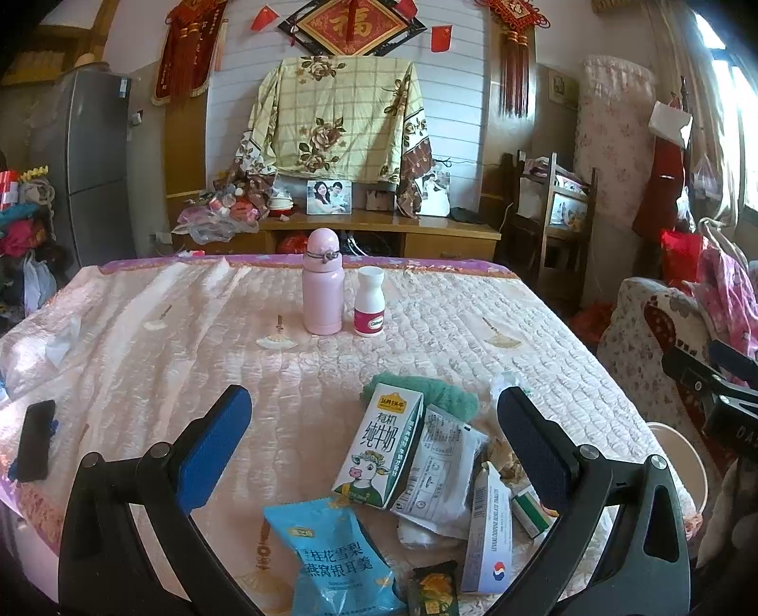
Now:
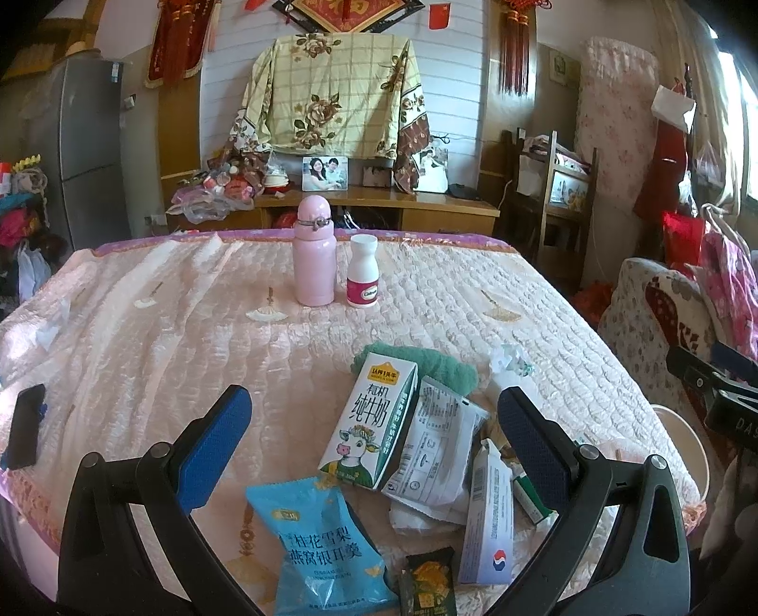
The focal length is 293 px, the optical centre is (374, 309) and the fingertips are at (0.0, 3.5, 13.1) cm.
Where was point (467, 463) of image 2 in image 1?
[469, 484]
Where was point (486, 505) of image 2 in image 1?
[486, 521]
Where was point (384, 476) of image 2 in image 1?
[393, 496]
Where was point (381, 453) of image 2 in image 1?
[390, 475]
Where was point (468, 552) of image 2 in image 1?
[470, 564]
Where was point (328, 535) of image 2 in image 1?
[342, 550]
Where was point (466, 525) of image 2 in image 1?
[468, 540]
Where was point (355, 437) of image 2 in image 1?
[366, 461]
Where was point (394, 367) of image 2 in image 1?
[402, 397]
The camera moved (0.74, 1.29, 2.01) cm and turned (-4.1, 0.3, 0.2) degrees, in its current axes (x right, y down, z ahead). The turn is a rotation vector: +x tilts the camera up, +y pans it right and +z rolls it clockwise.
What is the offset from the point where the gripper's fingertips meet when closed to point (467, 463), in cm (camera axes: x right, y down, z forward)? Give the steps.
In image 1: (469, 484)
Lens distortion: too large to triangulate
Estimated depth ≈ 20.0 cm
Right of the camera ≈ 7.4 cm
Down from the camera ≈ 12.2 cm
From the fingertips = (right, down, depth) − fingertips = (7.4, 12.2, 20.0) − (0.0, 3.5, 13.1) = (7.4, 8.7, 6.9) cm
Would the fingertips close on that exact spot? no
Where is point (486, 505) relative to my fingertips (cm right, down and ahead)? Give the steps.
In image 1: (486, 521)
Lens distortion: too large to triangulate
Estimated depth ≈ 16.7 cm
Right of the camera ≈ 8.2 cm
Down from the camera ≈ 14.3 cm
From the fingertips = (right, down, depth) − fingertips = (8.2, 14.3, 16.7) − (0.0, 3.5, 13.1) = (8.2, 10.8, 3.6) cm
Would the fingertips close on that exact spot? no
